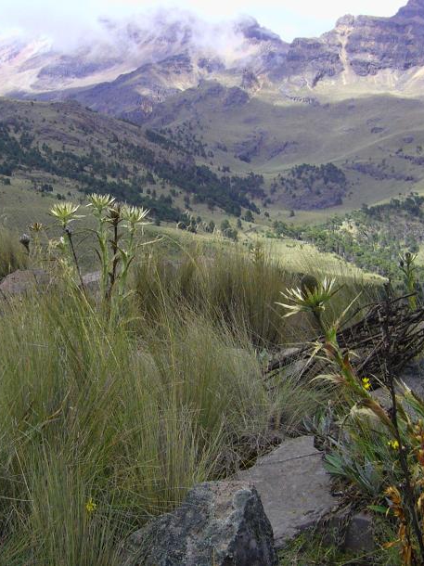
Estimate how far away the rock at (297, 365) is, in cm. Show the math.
Edge pixels: (269, 361), (323, 368)
Physical size ≈ 33.5 cm
Size in pixels = √((323 − 269)² + (368 − 361)²) = 54 px
Focal length ≈ 560 px
Depth = focal length × physical size / size in pixels = 560 × 33.5 / 54 = 347.4 cm
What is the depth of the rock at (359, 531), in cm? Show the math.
Edge pixels: (359, 513), (359, 554)
Physical size ≈ 15.2 cm
Size in pixels = 554 − 513 = 41 px
Depth = focal length × physical size / size in pixels = 560 × 15.2 / 41 = 207.6 cm
